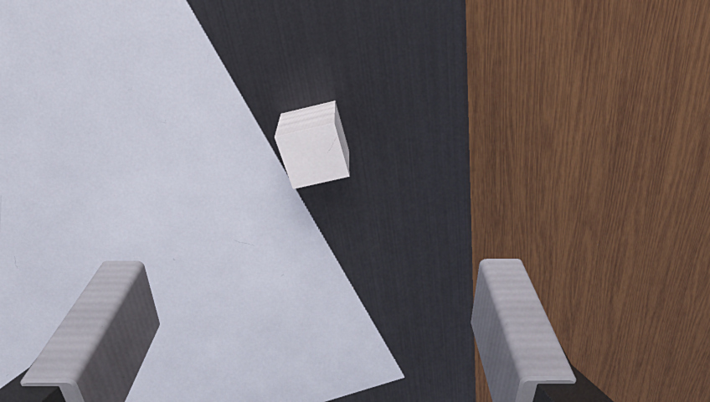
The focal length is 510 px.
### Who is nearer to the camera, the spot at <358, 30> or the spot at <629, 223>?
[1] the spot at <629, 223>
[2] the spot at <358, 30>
2

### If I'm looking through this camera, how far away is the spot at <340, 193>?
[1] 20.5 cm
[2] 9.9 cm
1

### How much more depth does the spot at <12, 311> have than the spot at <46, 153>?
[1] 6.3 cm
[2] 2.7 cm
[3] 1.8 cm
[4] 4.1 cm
4

